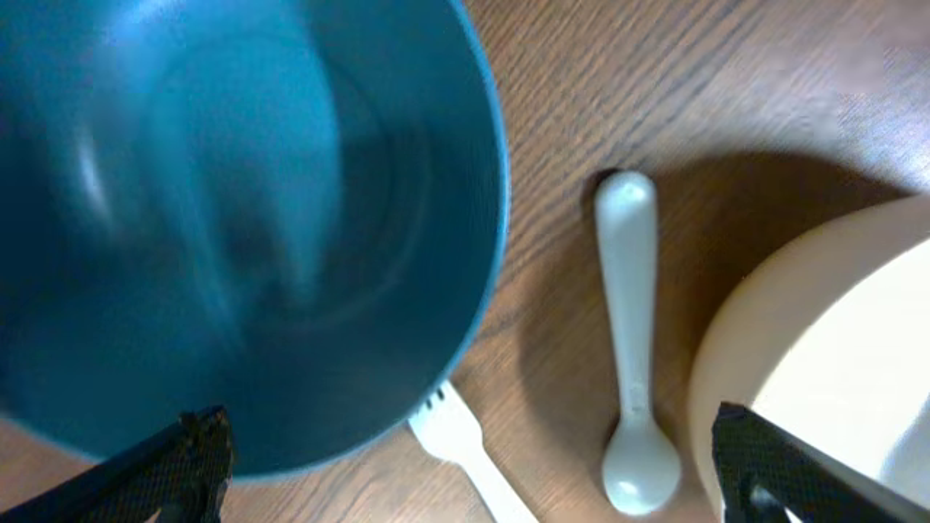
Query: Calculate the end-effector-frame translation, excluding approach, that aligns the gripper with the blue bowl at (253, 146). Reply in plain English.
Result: 0.077 m to the left and 0.037 m up to line up with the blue bowl.
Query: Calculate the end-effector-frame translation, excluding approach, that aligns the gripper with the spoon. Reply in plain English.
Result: 0.078 m to the right and 0.092 m down to line up with the spoon.
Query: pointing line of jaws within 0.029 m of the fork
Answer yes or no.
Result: no
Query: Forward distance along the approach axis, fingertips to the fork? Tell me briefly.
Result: 0.076 m or so.
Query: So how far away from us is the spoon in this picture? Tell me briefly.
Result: 0.203 m.
